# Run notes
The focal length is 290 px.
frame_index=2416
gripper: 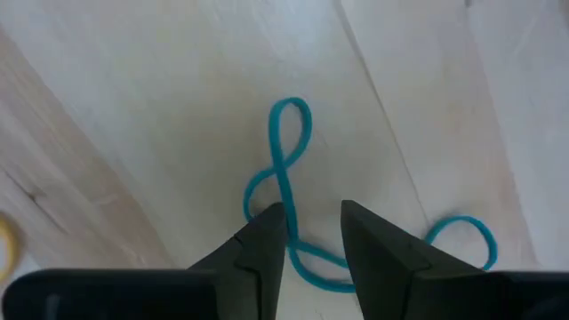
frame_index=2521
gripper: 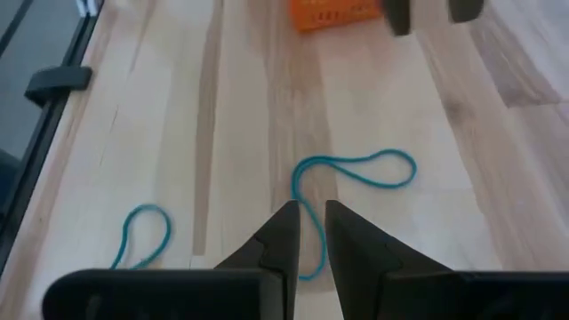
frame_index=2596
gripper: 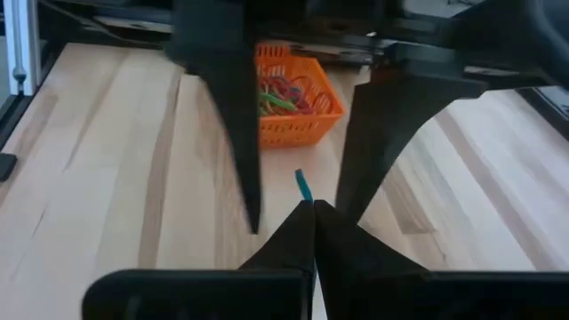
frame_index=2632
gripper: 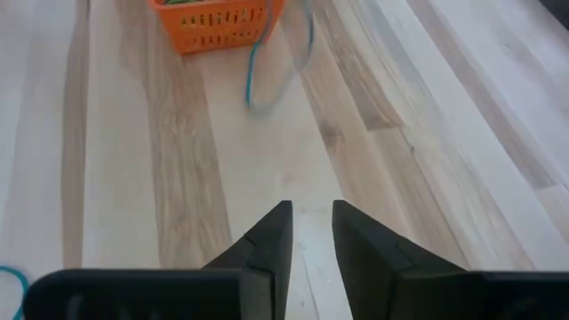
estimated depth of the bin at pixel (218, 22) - 23.8 centimeters.
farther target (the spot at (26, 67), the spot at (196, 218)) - The spot at (26, 67).
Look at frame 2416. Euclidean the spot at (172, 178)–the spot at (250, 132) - 3.2 centimeters.
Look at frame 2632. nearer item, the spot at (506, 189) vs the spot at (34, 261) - The spot at (34, 261).
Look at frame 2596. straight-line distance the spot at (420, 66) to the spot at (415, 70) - 0.5 centimeters.
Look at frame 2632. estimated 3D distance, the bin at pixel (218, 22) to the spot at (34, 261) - 21.0 centimeters.
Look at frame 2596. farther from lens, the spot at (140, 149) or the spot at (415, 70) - The spot at (140, 149).
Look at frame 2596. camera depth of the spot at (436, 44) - 11.2 centimeters.
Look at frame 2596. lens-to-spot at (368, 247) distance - 6.8 centimeters.
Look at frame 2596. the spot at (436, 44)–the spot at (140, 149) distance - 26.7 centimeters.
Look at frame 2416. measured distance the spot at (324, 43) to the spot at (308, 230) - 7.0 centimeters.
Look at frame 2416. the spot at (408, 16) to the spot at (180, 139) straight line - 9.2 centimeters.
